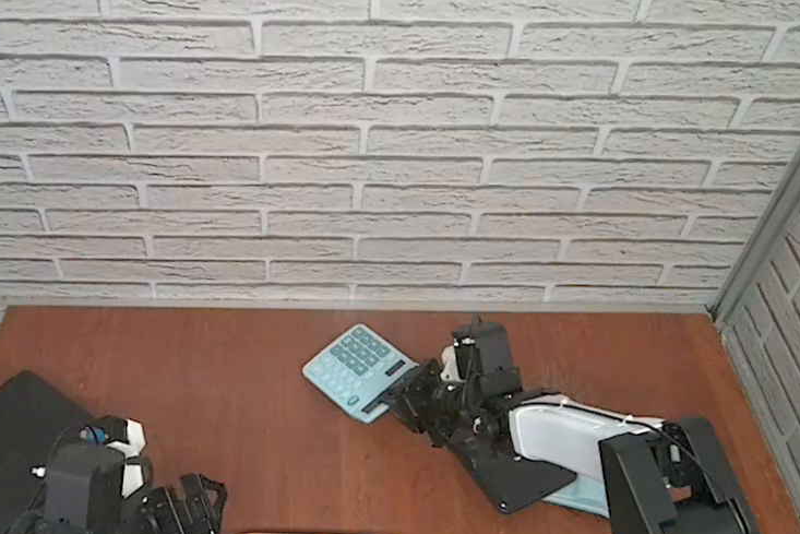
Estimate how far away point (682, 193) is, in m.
1.113
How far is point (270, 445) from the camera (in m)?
1.074
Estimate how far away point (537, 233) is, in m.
1.170
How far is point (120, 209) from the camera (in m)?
1.135
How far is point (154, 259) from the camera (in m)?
1.207
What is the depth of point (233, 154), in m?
1.065
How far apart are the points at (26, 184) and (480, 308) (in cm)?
70.3
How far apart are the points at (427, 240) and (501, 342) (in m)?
0.351
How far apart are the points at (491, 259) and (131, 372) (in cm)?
56.7
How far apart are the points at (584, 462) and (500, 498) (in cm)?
28.6
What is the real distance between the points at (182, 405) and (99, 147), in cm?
36.5
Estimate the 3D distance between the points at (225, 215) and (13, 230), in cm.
31.6
